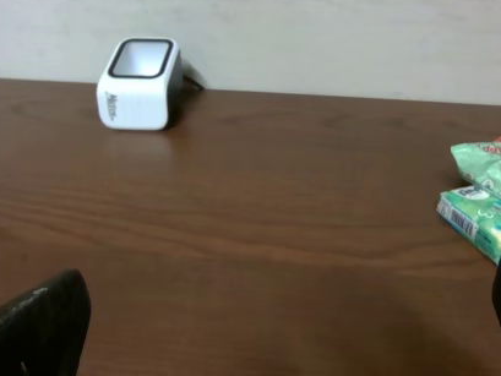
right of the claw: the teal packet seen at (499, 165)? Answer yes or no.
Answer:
Yes
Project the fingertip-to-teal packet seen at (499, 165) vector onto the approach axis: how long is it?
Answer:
Roughly 24.3 cm
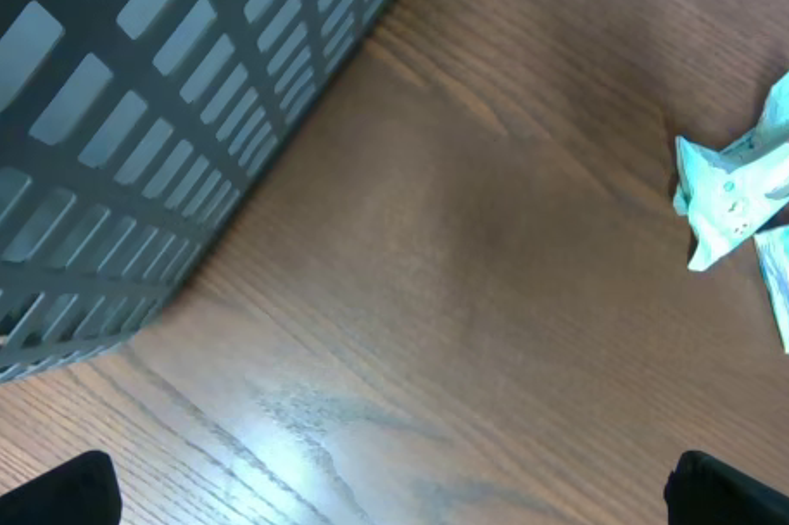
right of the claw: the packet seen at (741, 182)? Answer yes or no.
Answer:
Yes
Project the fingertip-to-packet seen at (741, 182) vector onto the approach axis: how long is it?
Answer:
Roughly 22.7 cm
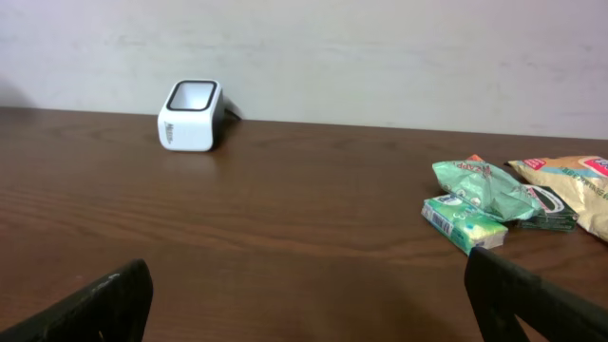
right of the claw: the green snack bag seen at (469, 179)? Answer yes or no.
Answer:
Yes
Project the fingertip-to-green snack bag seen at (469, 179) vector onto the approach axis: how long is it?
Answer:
Roughly 24.2 cm
